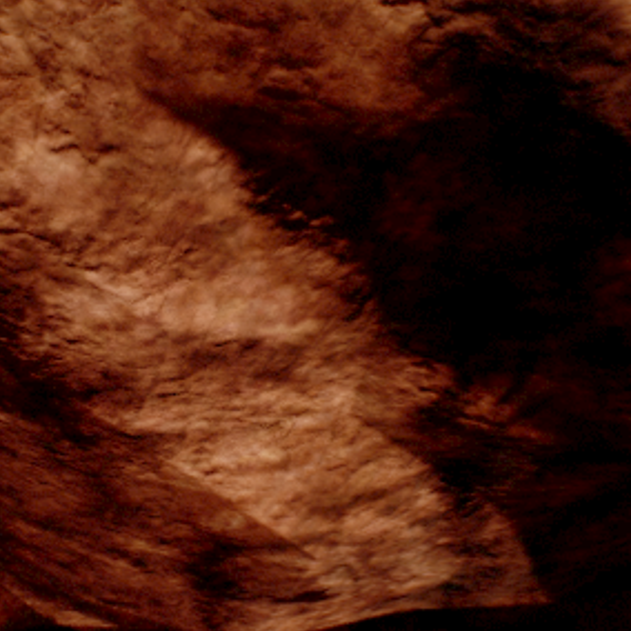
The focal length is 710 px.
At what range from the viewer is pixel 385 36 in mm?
1633

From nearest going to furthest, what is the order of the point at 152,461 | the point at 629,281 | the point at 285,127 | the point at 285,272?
the point at 285,127 → the point at 629,281 → the point at 285,272 → the point at 152,461

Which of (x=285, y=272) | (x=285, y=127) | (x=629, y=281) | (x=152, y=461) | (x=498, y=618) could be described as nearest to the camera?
(x=285, y=127)

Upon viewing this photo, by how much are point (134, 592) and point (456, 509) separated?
1.88 m

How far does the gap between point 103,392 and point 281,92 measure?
4.12 feet

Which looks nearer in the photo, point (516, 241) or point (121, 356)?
point (516, 241)

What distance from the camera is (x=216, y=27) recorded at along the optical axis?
1645 millimetres

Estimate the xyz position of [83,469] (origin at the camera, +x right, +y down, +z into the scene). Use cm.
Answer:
(-102, 67, 292)

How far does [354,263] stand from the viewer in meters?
2.25

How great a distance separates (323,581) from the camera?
354 centimetres

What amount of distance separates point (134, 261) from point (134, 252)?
31 millimetres

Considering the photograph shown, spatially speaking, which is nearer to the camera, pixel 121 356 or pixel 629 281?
pixel 629 281

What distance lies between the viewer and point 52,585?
15.5ft

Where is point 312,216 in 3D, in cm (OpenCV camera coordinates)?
(-3, -28, 212)

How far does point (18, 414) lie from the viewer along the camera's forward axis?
2704 millimetres

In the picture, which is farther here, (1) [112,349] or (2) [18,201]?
(1) [112,349]

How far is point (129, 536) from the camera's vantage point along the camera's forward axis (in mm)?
3303

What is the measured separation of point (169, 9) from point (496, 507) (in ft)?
8.47

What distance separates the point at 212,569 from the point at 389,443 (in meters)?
1.27

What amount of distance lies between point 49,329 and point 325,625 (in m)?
3.03

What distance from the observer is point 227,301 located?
2235 millimetres

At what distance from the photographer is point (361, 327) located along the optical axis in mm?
2454

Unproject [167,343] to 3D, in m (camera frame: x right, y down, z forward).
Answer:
(-0.50, 0.09, 2.30)
